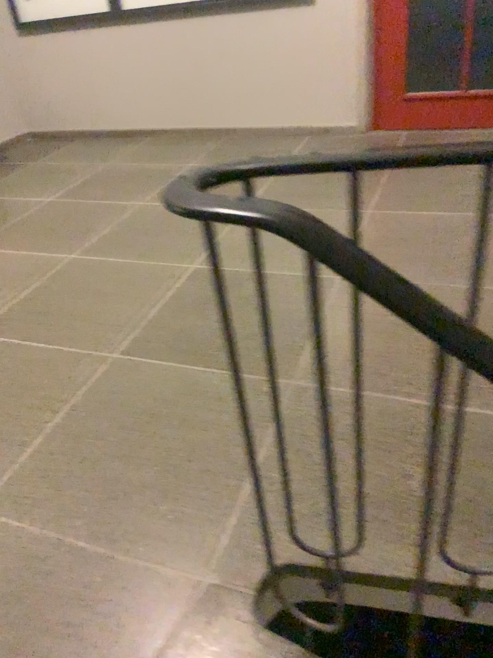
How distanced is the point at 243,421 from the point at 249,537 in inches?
10.6

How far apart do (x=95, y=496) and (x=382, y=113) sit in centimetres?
331

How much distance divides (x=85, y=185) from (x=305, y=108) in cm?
166

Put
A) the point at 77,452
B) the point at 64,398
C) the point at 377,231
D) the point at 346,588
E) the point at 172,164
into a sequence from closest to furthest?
the point at 346,588, the point at 77,452, the point at 64,398, the point at 377,231, the point at 172,164

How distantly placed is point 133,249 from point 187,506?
5.31ft

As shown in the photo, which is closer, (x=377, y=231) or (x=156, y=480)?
(x=156, y=480)

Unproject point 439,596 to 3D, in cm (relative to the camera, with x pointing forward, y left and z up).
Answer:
(120, -43, -61)

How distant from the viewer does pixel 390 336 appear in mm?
1853

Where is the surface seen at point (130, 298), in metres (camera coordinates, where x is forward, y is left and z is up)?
(2.31, 0.48, 0.10)

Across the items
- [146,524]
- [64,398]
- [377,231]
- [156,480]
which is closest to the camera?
[146,524]

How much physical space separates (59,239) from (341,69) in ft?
7.34

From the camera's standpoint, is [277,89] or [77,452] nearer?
[77,452]

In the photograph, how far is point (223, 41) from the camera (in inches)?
154

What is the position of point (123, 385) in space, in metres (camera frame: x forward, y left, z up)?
(1.82, 0.41, -0.21)

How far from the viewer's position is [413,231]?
251 cm

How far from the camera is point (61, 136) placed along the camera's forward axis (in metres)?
4.78

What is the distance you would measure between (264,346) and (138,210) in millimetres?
2362

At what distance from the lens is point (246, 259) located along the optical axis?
243 cm

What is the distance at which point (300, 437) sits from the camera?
153 centimetres

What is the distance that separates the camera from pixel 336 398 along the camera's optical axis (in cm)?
163

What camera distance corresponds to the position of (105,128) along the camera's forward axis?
15.2 ft

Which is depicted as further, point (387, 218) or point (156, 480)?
point (387, 218)

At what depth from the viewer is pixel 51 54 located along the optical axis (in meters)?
4.39
